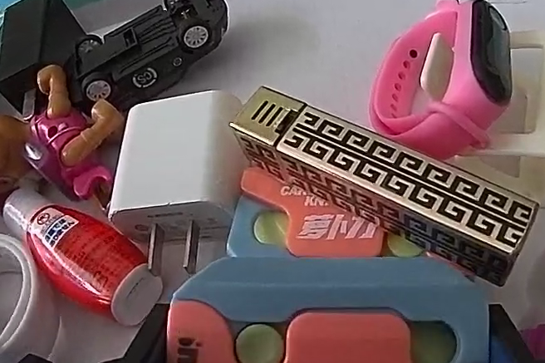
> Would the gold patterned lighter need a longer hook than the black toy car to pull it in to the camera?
No.
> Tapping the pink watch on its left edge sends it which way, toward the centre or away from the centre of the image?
Away from the centre.
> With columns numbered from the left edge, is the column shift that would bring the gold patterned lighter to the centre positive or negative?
Negative.
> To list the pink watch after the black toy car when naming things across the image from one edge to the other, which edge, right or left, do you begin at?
Left.
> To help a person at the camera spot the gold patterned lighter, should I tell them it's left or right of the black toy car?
Right.
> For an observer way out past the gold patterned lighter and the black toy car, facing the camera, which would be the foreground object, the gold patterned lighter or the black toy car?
The black toy car.
